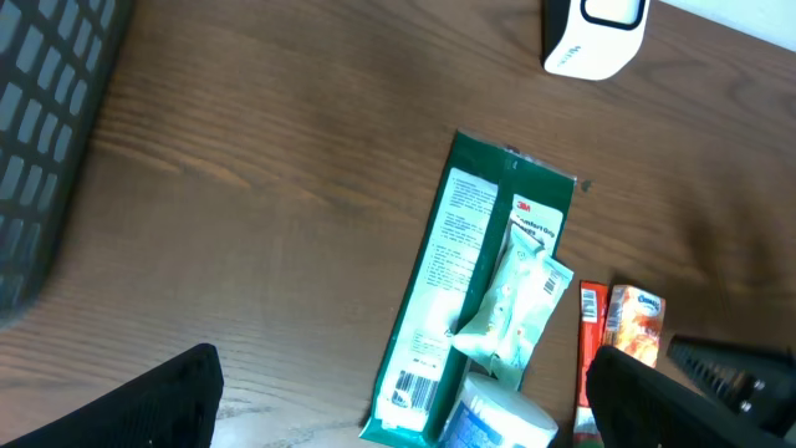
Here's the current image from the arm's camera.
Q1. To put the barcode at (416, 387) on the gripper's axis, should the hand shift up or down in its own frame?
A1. Down

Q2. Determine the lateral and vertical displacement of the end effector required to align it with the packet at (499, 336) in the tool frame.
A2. Right 8.6 centimeters; down 17.0 centimeters

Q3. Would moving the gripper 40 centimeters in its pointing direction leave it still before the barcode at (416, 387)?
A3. No

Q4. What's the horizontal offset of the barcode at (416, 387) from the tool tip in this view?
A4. Right 1.4 centimeters

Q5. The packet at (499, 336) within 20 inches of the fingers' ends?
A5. Yes

